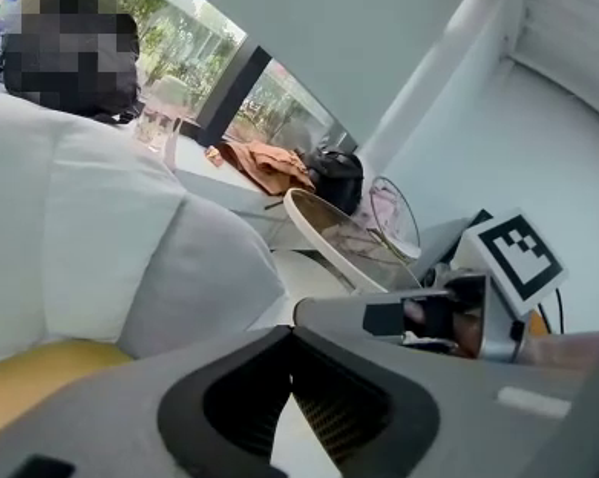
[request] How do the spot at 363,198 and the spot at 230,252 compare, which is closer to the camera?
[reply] spot at 230,252
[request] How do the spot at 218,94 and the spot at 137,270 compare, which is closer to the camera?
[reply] spot at 137,270
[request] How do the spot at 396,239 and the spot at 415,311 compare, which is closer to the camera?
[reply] spot at 415,311
